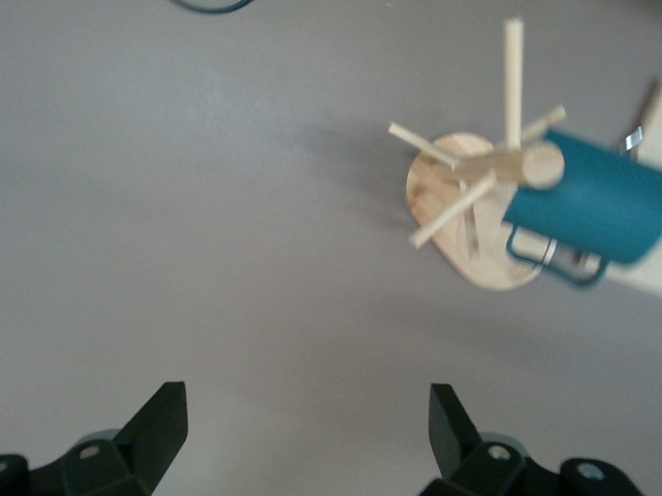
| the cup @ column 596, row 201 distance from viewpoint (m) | 0.273 |
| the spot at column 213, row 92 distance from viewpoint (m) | 0.523 |
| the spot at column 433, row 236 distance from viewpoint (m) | 0.529 |
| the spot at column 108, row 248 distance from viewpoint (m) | 0.566 |
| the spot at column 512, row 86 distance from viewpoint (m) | 0.257 |
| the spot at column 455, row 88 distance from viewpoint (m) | 0.507 |
